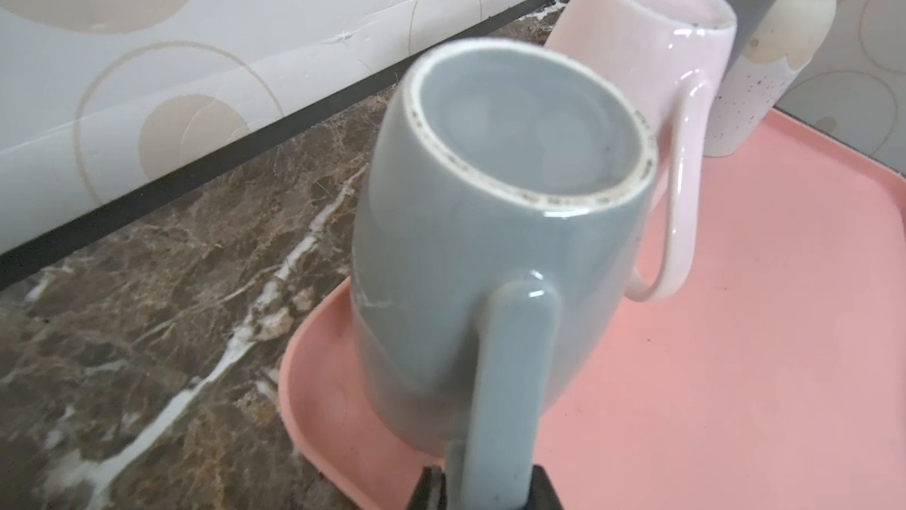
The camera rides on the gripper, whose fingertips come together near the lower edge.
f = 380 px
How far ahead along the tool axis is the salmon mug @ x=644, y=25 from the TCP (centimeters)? Approximately 7.8 cm.
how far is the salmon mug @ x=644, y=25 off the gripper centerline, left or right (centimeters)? Should be 5.3 cm right.
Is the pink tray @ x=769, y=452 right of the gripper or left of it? Looks like right.
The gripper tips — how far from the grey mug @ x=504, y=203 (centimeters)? 7.0 cm.
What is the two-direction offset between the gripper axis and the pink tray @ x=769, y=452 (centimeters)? The gripper should go 12.1 cm right and 4.8 cm down.
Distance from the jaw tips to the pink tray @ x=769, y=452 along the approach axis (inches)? About 1.9 in along the axis.
